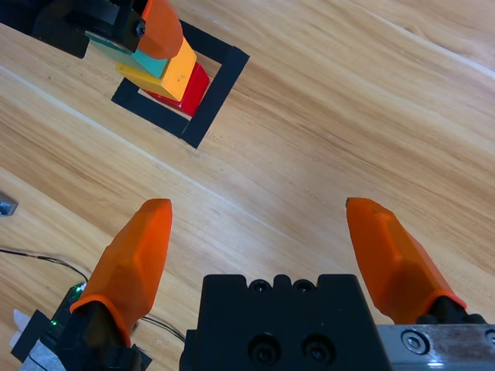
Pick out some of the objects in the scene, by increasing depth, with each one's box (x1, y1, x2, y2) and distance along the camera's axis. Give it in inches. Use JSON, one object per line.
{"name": "metal bracket", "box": [377, 324, 495, 371], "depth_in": 2.8}
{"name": "yellow block", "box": [117, 39, 196, 100], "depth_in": 8.9}
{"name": "red block", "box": [145, 62, 210, 116], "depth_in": 10.5}

